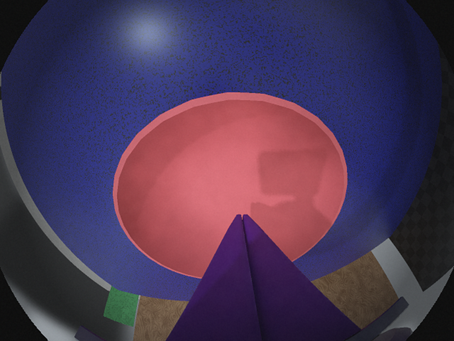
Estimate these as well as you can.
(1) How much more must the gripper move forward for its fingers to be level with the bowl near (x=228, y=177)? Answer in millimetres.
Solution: 32
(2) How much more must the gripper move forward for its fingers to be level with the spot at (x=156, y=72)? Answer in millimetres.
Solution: 15
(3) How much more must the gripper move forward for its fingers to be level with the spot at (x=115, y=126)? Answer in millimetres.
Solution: 20
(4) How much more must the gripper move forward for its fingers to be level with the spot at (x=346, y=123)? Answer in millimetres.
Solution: 31
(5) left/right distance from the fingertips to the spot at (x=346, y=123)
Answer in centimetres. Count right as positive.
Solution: +9.8
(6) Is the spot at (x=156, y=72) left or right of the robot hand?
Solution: left
